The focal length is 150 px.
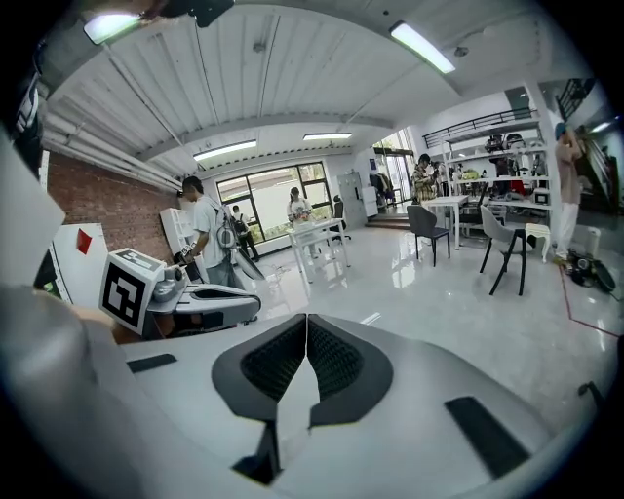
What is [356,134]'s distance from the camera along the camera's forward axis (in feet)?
11.36

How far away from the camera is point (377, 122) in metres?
2.75

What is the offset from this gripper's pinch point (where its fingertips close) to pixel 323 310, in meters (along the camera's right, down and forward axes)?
(0.156, 0.640, 1.389)

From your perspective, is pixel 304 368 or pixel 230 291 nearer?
pixel 230 291

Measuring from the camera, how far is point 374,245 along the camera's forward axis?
2.91 meters

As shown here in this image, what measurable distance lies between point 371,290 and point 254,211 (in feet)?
12.76

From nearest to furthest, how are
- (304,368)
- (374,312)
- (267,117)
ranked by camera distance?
(304,368)
(374,312)
(267,117)

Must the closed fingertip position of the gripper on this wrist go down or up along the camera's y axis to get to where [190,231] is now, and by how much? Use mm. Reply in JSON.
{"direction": "up", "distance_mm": 404}

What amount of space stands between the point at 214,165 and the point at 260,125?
2.12 metres

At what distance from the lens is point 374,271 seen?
1.96 m

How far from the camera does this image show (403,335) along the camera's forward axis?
36.12 inches

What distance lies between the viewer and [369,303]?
4.569ft

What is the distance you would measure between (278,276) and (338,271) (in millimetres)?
1122

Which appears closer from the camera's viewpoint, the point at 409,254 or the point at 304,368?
the point at 304,368

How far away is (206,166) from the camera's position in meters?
3.11

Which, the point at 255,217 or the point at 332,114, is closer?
the point at 332,114

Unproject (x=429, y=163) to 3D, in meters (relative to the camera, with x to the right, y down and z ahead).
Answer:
(2.085, -1.431, 1.938)

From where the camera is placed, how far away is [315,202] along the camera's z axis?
180.85 inches

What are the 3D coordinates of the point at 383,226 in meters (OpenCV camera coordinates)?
(2.162, -0.554, 4.001)

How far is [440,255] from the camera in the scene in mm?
1746

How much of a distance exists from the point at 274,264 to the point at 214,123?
303.5 centimetres

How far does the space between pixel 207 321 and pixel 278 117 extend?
3.08 meters

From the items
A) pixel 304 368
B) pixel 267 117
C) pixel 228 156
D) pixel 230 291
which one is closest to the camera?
pixel 230 291

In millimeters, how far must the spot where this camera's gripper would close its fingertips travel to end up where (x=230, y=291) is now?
134

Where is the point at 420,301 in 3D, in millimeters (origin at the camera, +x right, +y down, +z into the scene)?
(1064, 536, 1162)

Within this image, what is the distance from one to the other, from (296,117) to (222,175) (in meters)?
2.73

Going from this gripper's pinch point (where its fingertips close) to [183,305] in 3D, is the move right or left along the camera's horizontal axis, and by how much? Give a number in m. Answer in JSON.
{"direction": "left", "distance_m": 0.132}
